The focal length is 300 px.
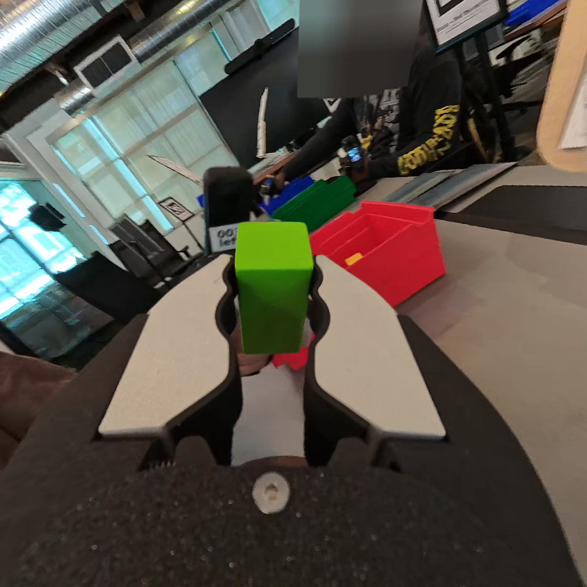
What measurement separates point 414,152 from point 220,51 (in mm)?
4772

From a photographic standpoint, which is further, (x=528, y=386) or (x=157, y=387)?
(x=528, y=386)

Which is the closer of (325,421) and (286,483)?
(286,483)

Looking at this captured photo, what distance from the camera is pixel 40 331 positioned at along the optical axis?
152.13 inches

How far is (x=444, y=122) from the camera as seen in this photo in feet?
3.316

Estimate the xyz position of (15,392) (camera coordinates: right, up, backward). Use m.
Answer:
(-0.348, -0.123, -0.362)

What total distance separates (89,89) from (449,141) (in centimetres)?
435.3

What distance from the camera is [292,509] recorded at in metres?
0.049

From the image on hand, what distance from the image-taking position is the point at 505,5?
2.418 ft

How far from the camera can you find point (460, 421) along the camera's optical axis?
0.222 feet

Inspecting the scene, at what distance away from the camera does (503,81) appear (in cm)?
253.1

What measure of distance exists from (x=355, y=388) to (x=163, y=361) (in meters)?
0.048

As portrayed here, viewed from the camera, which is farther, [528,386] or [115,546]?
[528,386]

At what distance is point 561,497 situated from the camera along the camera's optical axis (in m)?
0.214

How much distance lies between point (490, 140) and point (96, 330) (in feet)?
15.235

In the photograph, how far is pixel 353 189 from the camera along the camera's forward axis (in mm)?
1054

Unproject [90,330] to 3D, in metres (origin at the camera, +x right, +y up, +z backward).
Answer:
(-2.812, -0.512, -4.041)
